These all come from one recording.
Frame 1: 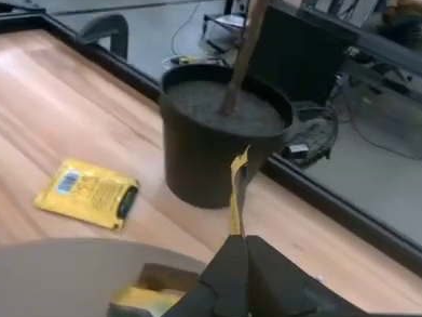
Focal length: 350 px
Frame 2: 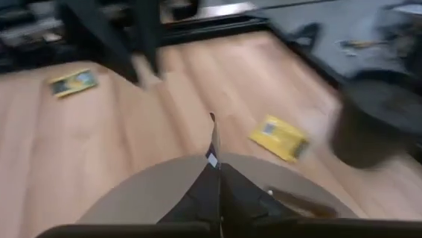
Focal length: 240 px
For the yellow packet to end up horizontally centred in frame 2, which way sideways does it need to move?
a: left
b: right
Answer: a: left
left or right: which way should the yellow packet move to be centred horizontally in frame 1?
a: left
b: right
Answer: b: right
